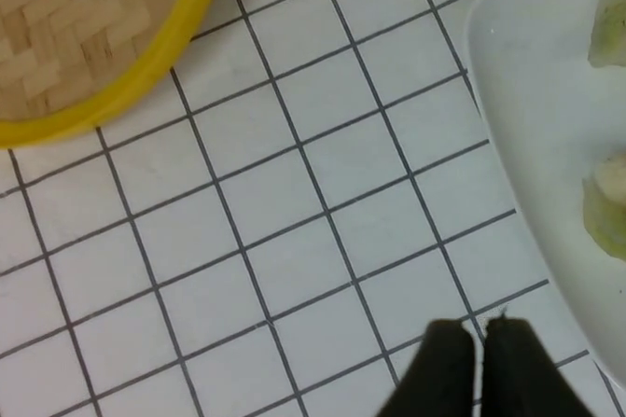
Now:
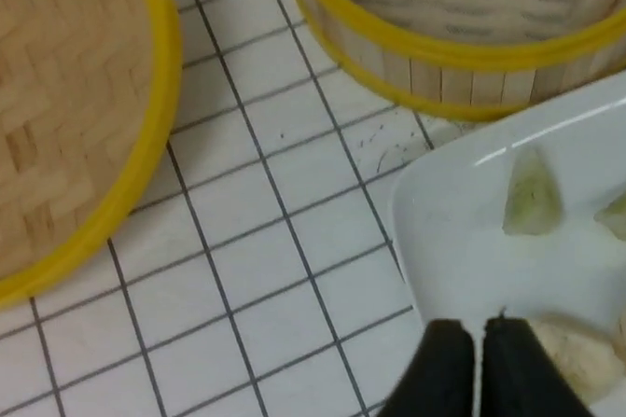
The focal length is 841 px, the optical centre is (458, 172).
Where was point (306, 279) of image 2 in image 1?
[376, 111]
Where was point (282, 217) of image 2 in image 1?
[349, 45]
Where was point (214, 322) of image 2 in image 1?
[284, 153]
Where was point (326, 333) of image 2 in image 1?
[398, 166]
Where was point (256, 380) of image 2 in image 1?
[329, 211]
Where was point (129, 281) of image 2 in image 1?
[194, 110]
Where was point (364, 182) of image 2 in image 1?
[436, 6]
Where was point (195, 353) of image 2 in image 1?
[266, 186]
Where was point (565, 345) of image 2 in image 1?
out of view
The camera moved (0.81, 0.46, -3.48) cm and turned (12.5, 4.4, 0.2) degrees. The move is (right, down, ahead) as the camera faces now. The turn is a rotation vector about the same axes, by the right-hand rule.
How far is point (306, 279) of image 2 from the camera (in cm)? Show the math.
Match in image 1: (376, 111)
Lens distortion: small
Corrected for the turn = (376, 111) rotated by (-12.5, -4.4, -0.2) degrees = (309, 296)
Shift in y = 296 − 279 = 17 px
Pixels from centre = 296 − 172 = 124 px
Depth = (focal length × move down − pixels from centre × move ahead) ÷ shift = (841 × 0.46 − 124 × (-3.48)) ÷ 17 = (386.86 − (-431.52)) ÷ 17 = 818.38 ÷ 17 = 48.1 cm
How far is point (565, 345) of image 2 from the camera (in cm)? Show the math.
Match in image 1: out of view, so can't triangulate
Depth by eye ≈ 43.3 cm
